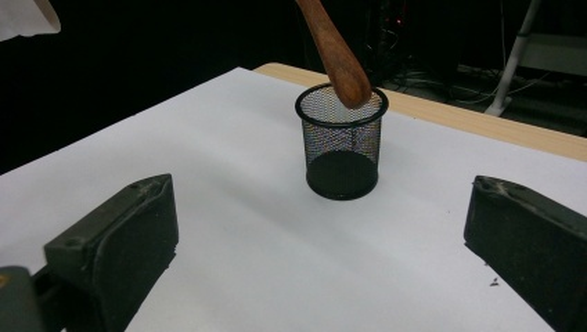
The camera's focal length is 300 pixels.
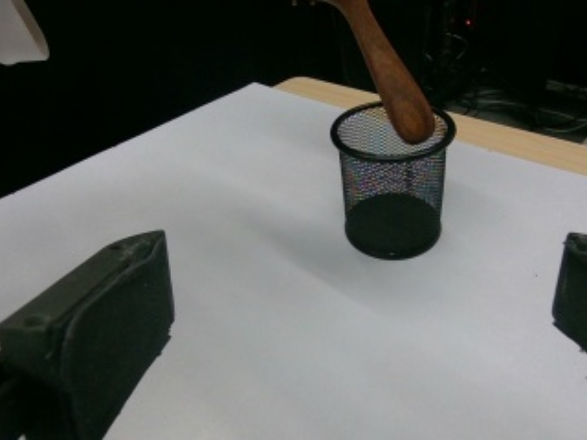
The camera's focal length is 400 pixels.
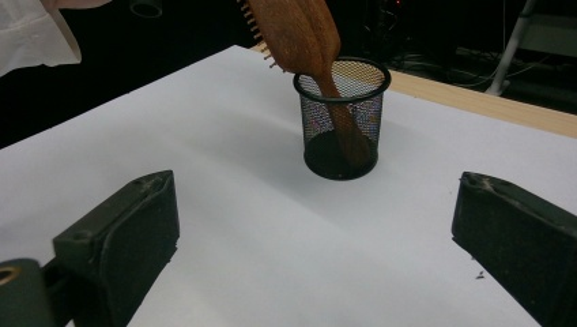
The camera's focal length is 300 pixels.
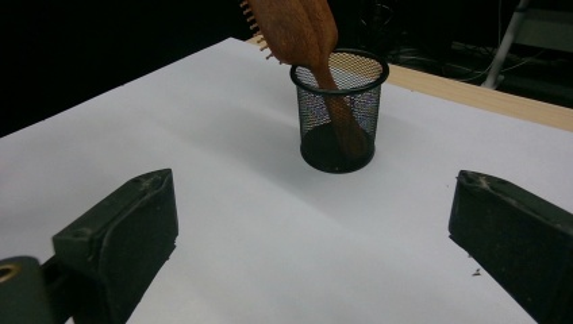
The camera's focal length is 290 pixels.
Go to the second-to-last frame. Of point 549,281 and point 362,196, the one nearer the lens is point 549,281.
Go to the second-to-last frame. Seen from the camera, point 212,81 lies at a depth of 515 mm.
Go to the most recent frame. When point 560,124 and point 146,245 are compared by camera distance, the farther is point 560,124.
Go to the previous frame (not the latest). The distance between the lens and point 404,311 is 210 mm.
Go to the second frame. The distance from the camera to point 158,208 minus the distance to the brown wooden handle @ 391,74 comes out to 168 mm.
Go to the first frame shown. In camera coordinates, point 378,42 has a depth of 1876 mm.
